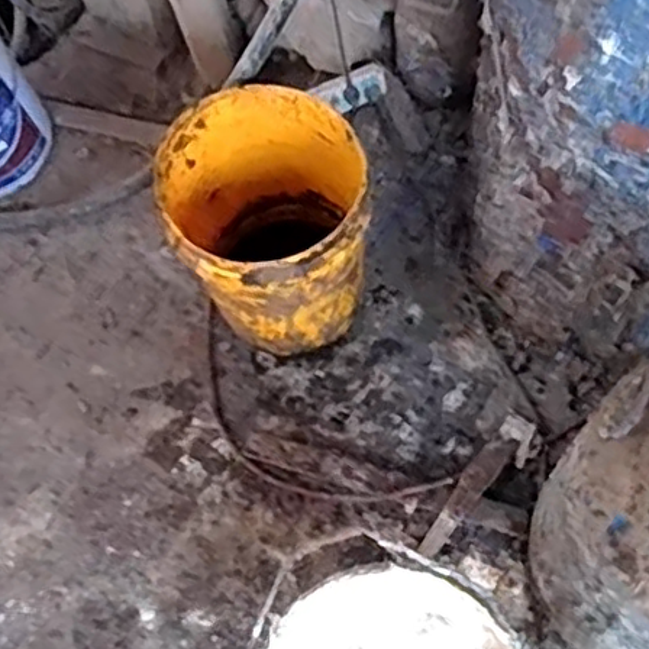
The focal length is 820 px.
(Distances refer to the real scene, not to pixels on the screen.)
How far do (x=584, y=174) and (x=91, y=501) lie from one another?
3.002ft

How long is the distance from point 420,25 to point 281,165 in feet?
1.13

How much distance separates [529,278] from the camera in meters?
1.31

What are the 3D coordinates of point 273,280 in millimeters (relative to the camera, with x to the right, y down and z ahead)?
(-68, -57, 1163)

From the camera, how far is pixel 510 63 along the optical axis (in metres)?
1.04

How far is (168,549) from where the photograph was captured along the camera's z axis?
131.5cm

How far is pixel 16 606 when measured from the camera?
1.30 m

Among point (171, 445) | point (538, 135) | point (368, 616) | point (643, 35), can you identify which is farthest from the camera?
point (171, 445)

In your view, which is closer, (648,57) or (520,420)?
(648,57)

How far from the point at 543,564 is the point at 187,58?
44.96 inches

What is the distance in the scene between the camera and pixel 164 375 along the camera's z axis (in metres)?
1.45

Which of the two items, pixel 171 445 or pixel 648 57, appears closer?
pixel 648 57

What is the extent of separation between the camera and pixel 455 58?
155.1 centimetres

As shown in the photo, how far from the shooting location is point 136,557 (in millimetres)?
1314

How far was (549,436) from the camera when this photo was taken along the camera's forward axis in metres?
1.31

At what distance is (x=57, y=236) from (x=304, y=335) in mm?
529

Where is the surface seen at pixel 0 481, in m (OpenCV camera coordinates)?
(-0.533, 0.265, 1.388)

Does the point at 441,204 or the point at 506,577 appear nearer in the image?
the point at 506,577

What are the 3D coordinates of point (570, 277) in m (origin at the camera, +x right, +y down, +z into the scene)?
(0.372, -0.069, 1.227)

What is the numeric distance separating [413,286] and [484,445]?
0.33 metres

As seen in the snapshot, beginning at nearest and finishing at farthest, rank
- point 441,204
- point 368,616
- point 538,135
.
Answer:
point 368,616
point 538,135
point 441,204

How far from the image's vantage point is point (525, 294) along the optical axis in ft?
4.41

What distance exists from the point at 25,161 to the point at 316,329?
0.65 m
